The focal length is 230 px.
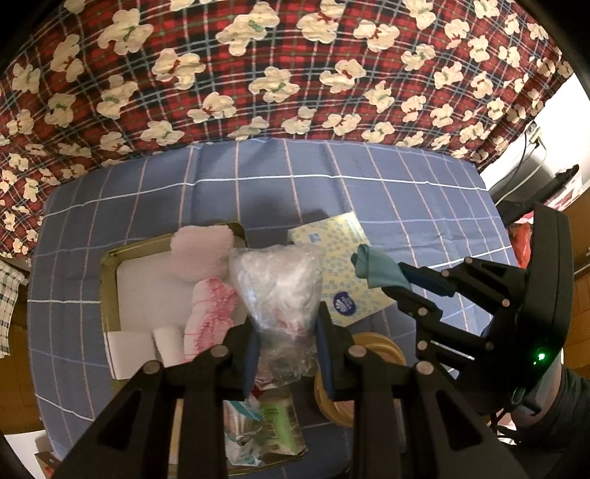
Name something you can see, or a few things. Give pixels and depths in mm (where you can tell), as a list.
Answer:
- tissue pack [343,269]: 251 mm
- fluffy pale pink cloth [203,251]: 233 mm
- crumpled clear plastic bag [278,284]
- gold metal tin [107,295]: 212 mm
- blue checked sheet [369,195]: 374 mm

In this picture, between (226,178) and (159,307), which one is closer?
(159,307)

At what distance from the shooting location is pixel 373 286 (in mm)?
178

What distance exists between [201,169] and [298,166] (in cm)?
17.0

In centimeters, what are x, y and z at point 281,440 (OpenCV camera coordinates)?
(-0.7, 19.5, 17.2)

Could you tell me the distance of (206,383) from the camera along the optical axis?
61 millimetres

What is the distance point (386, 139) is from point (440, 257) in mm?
295

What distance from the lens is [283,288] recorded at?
0.328 feet

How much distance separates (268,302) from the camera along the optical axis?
0.098 metres

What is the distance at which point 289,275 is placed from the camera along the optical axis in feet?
0.334

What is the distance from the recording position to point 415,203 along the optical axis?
38.9 cm

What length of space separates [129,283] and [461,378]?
36.5cm

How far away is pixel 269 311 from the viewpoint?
0.320 feet

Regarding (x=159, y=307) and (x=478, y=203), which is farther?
(x=478, y=203)

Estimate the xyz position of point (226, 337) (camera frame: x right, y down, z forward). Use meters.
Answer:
(-0.026, 0.037, 0.089)

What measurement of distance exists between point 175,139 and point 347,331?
40.5 centimetres

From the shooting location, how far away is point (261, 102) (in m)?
0.304
